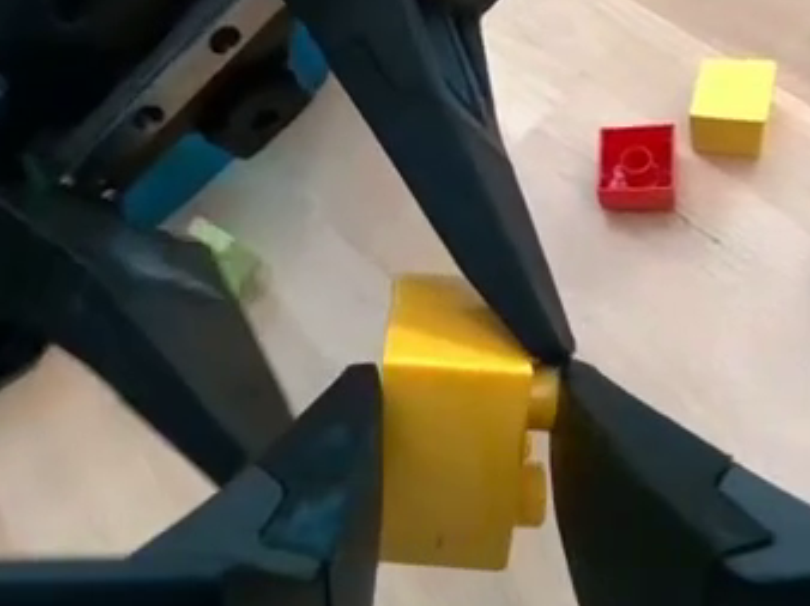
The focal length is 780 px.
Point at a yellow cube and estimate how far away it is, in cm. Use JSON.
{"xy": [734, 82], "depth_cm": 32.3}
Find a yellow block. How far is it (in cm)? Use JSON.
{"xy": [468, 394], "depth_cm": 9.8}
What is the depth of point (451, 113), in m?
0.105
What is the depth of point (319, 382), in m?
0.376
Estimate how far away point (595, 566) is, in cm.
9.1
